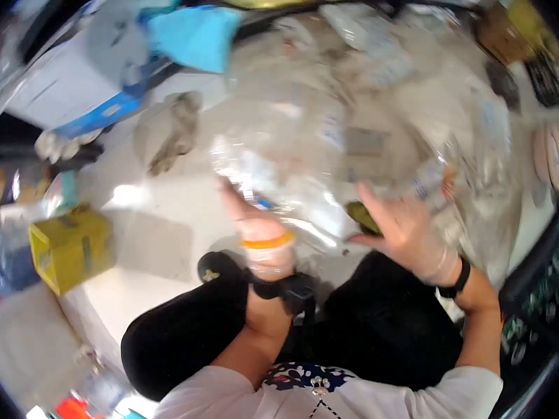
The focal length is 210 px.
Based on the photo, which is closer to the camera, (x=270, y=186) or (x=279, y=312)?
(x=270, y=186)

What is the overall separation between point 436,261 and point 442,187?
12.78 inches

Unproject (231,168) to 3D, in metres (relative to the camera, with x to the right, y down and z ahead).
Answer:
(-0.053, -0.046, 0.233)

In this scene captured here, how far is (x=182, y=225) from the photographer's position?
0.592 m

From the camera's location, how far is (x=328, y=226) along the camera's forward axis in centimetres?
23.4

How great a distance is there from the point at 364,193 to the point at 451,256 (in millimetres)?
170

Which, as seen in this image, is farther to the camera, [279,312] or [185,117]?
[185,117]

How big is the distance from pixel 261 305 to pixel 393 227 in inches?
7.93

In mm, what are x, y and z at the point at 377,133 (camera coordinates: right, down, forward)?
(247, -190, 475)

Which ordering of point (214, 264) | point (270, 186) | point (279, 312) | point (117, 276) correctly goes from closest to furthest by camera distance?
point (270, 186) < point (279, 312) < point (214, 264) < point (117, 276)

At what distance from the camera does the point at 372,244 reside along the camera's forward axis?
0.242 m

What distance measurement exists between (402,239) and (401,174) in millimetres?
327

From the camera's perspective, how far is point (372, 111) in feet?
1.557

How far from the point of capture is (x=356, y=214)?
25.7cm

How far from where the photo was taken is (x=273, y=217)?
0.744 feet

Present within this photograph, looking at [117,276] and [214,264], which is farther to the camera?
[117,276]

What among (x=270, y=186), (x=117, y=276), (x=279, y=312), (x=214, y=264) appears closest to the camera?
(x=270, y=186)

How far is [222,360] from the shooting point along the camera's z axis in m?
0.234

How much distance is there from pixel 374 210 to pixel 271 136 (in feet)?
0.453

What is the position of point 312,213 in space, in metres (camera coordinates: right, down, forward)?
(0.035, 0.005, 0.227)

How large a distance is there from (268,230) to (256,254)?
0.036m

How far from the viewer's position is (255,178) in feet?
0.737

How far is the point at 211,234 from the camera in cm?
60.2
